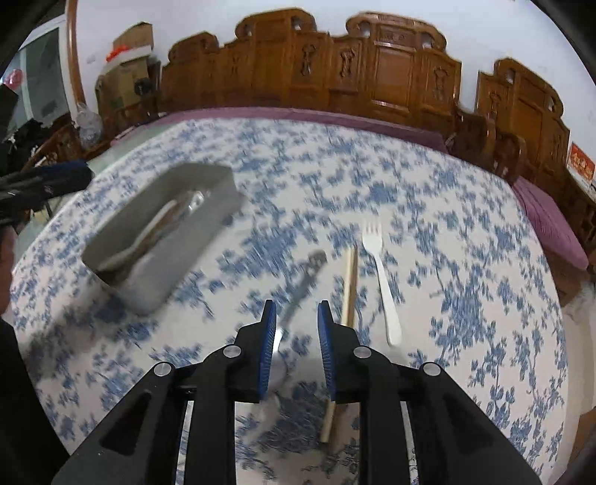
The metal spoon @ (304,287) vs the surface at (398,78): is the first one farther from the camera? (yes/no)
Answer:
No.
Say the depth of the white plastic fork @ (382,276). In centimetres, please. Tell me briefly.
Answer:
The camera is 21.9 cm from the white plastic fork @ (382,276).
Give me the depth of the surface at (333,141). In centimetres, please. Tell me briefly.
Answer:
Its depth is about 46.3 cm.
When you look at this picture and think about how far things are from the camera, which would you say is nearer, the surface at (116,157) or the surface at (442,169)? Tell me briefly.
Answer:
The surface at (442,169) is closest.
distance from camera to the surface at (489,290)? In centimetres, please. Tell me briefly.
Answer:
It's roughly 20.3 cm from the lens.
Distance of the surface at (121,359) from the lens? In centimetres, please. Tell me briefly.
Answer:
Around 15.8 cm.
I'd like the distance from the camera to the surface at (356,90). In centimetres, please. Tell me briefly.
Answer:
Roughly 93.4 cm.
